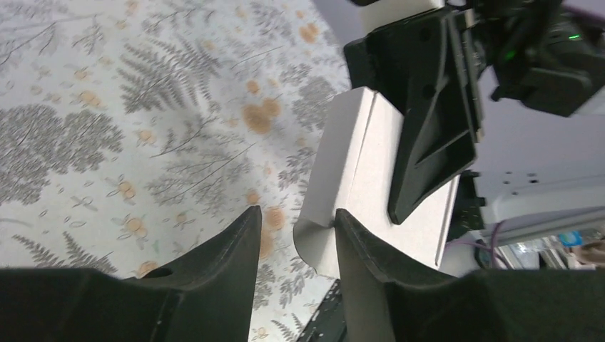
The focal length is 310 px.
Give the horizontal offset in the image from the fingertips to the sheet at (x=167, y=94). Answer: 15.4 cm left
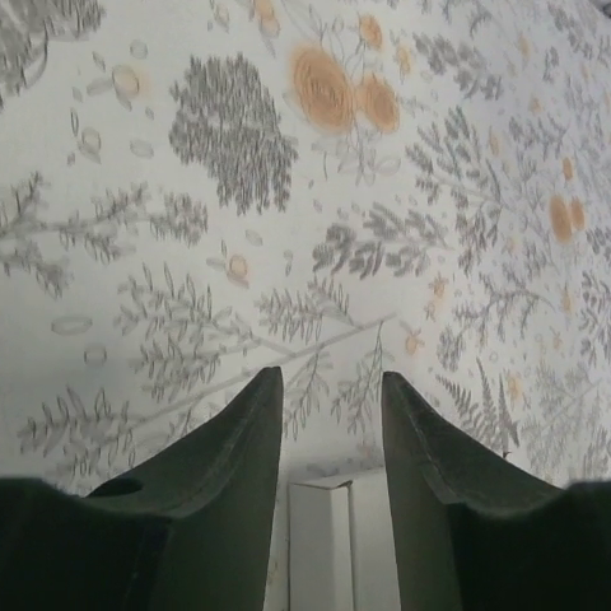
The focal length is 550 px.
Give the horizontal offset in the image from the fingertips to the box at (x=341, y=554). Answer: 0.2 cm right
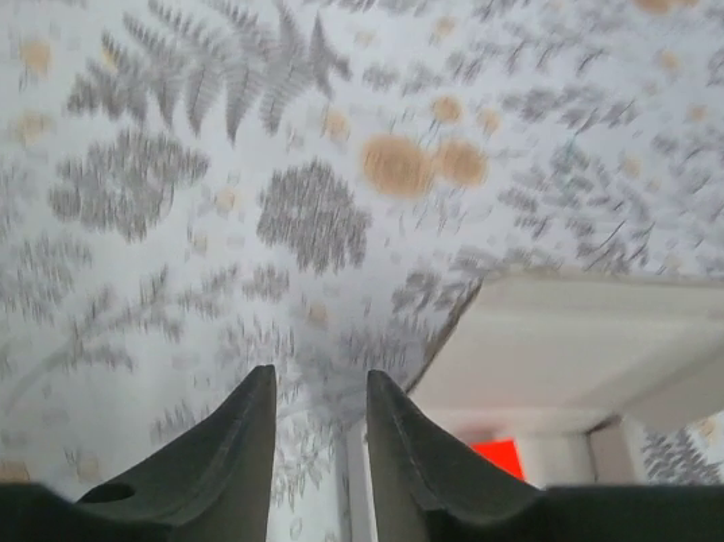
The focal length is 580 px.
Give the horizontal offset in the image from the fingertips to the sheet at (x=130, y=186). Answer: 9.5 cm left
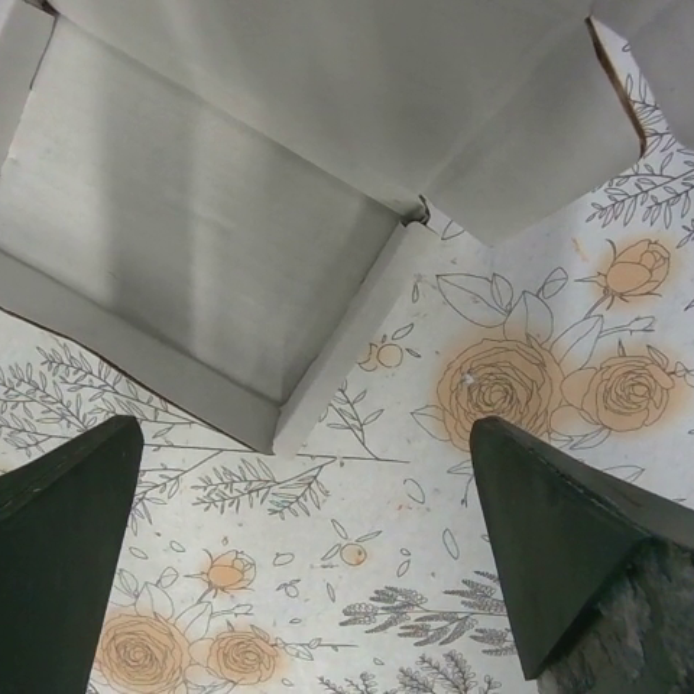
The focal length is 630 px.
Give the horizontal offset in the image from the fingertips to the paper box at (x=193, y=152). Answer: 3.4 cm left
